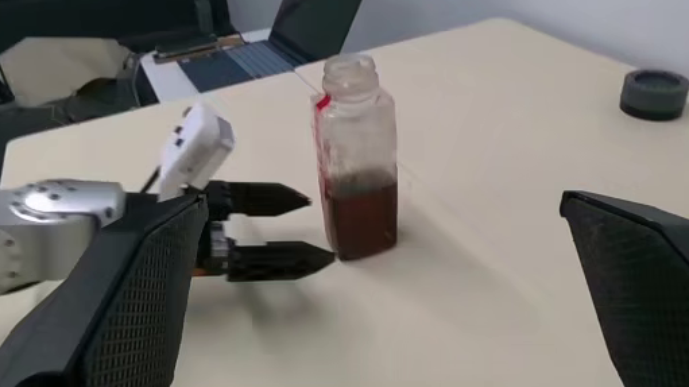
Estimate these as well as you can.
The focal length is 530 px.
To reach the laptop at (x=321, y=2), the dark round lid at (x=654, y=93) would have to move horizontally in the image, toward the left.
The bottle at (x=355, y=112) is the target; the vertical direction the laptop at (x=321, y=2) needs to travel in the image is down.
Pushing the bottle at (x=355, y=112) to the dark round lid at (x=654, y=93) moves it, in depth from the camera, farther
The dark round lid at (x=654, y=93) lies, in relation to the bottle at (x=355, y=112), on the right side of it in the image.
Toward the laptop at (x=321, y=2), the dark round lid at (x=654, y=93) must move in the image in this vertical direction: up.
the depth move for the dark round lid at (x=654, y=93) to reach the laptop at (x=321, y=2), relative to the camera, is farther
